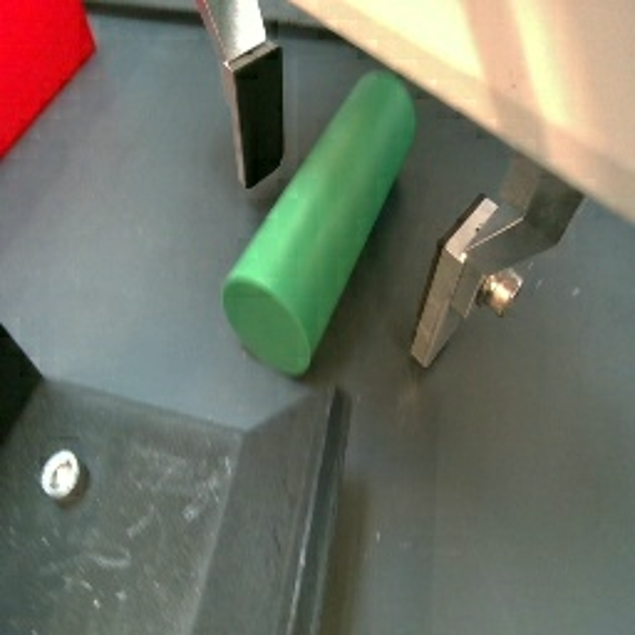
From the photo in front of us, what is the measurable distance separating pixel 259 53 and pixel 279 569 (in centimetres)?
13.1

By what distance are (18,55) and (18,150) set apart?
0.036 metres

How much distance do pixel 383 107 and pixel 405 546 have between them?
0.387 feet

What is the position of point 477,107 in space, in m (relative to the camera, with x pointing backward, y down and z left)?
(-0.068, -0.028, -0.030)

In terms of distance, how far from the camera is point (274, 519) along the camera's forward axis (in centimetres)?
8.3

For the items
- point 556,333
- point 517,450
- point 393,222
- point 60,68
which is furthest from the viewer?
point 60,68

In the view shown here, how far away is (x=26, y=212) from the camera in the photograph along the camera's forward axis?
0.580 ft

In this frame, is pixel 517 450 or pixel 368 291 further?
pixel 368 291

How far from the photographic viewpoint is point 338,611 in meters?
0.099

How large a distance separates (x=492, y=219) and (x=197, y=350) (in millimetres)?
100

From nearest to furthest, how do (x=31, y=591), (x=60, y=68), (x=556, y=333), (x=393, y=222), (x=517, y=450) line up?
1. (x=31, y=591)
2. (x=517, y=450)
3. (x=556, y=333)
4. (x=393, y=222)
5. (x=60, y=68)

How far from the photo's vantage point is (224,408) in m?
0.128

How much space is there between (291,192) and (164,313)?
0.195 feet

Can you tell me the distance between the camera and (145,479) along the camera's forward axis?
11.0 centimetres

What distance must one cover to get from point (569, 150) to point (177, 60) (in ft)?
0.790

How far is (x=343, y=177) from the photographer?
13.3 centimetres

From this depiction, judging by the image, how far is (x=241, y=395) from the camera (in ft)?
0.426

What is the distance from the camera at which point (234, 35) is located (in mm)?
141

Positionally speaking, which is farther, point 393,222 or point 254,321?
point 393,222

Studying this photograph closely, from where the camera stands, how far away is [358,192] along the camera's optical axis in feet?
0.442

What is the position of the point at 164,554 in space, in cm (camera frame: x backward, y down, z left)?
(-10.0, 4.6, 3.8)

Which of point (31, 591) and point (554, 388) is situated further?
point (554, 388)

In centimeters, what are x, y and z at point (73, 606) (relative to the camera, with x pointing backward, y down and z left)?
(-9.5, 5.3, 5.8)
